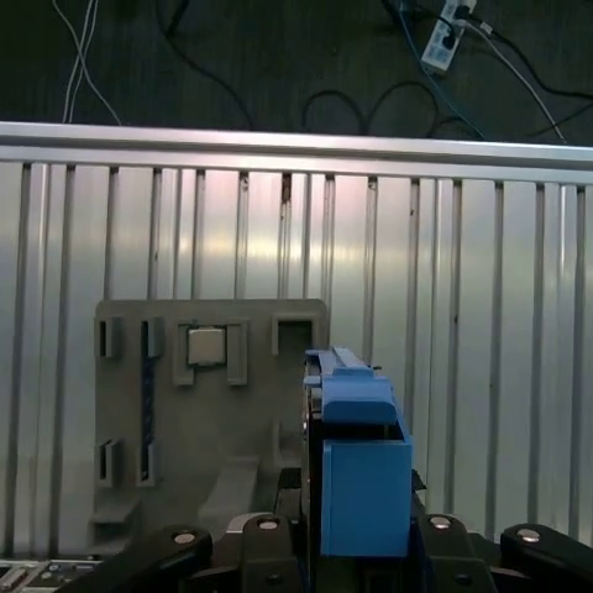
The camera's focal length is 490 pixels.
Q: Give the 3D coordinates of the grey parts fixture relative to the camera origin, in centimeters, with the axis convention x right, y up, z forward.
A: (-7.6, -10.5, 44.0)
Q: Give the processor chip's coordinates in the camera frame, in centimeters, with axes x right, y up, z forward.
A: (-9.5, -4.0, 43.2)
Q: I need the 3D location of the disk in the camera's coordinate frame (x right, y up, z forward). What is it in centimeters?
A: (1.0, -4.0, 11.2)
